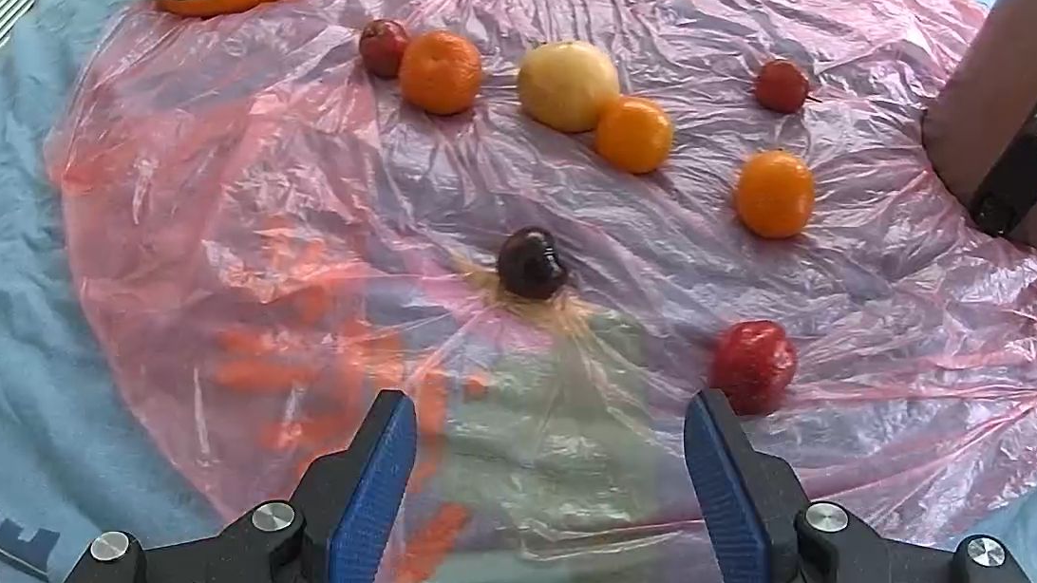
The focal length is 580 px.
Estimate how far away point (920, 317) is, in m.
0.236
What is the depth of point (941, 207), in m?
0.282
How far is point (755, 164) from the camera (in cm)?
26.2
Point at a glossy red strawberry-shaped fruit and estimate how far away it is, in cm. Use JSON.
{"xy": [752, 365], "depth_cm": 20.2}
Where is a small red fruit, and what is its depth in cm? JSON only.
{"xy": [382, 47], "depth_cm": 30.2}
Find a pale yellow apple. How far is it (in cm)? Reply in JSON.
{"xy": [569, 84], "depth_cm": 28.0}
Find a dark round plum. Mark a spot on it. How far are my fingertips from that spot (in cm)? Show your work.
Where the fingertips would meet: pixel (544, 405), depth ≈ 13.1 cm
Dark round plum: pixel (531, 263), depth ≈ 23.1 cm
Forward = object depth - fingertip depth = 23.1 - 13.1 = 10.0 cm
Right of the fingertips ≈ -0.5 cm
Down from the fingertips ≈ -3.1 cm
Total distance = sqrt(forward^2 + right^2 + down^2) = sqrt(10.0^2 + (-0.5)^2 + (-3.1)^2) = 10.5 cm
